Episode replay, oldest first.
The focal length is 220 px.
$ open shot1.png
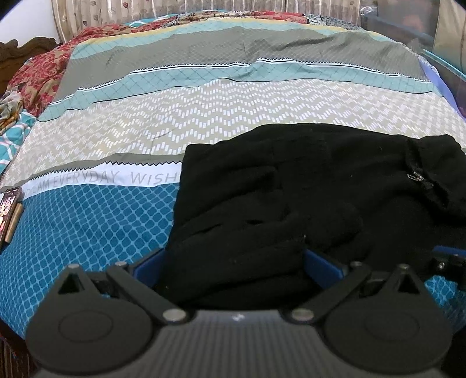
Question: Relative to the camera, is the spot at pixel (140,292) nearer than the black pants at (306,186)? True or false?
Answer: true

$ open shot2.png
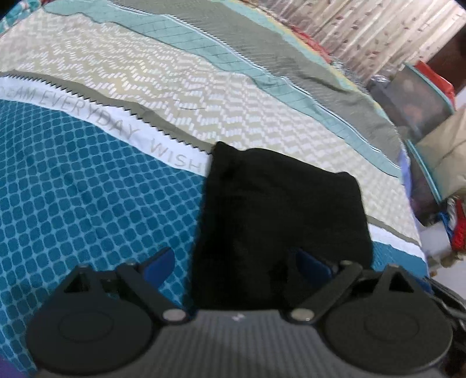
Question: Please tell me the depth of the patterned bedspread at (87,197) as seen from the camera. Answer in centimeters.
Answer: 14.9 centimeters

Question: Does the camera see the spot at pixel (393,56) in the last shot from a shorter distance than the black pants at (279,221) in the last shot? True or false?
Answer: false

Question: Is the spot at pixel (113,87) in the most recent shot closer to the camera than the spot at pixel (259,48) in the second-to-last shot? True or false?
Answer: true

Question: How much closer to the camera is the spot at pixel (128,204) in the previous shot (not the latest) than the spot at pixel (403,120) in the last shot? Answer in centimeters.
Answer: 62.6 centimeters

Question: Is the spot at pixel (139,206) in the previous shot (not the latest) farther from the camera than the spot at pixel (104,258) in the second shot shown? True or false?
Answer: true

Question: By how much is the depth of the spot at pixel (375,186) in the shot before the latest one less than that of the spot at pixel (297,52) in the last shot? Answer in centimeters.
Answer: 35.0 centimeters

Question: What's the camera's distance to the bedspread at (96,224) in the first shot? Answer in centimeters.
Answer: 21.1 centimeters

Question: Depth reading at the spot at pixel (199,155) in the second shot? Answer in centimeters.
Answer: 25.1 centimeters

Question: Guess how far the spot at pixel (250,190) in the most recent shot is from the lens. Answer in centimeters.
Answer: 19.4 centimeters

